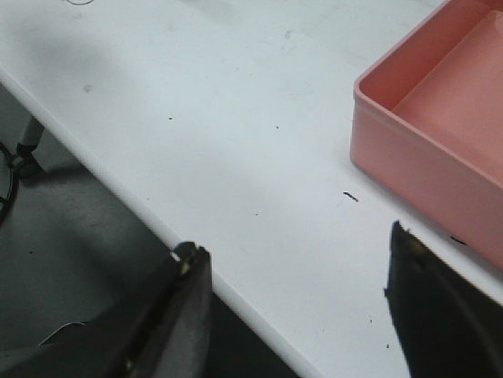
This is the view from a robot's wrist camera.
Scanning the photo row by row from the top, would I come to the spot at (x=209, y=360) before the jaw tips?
No.
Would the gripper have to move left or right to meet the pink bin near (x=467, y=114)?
The answer is right.
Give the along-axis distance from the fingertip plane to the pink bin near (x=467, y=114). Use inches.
Close to 13.5 in.
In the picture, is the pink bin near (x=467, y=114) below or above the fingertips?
The pink bin near (x=467, y=114) appears above the fingertips in the picture.
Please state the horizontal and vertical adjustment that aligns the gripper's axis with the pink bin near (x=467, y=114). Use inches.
Shift 7.0 in to the right and 2.2 in down.
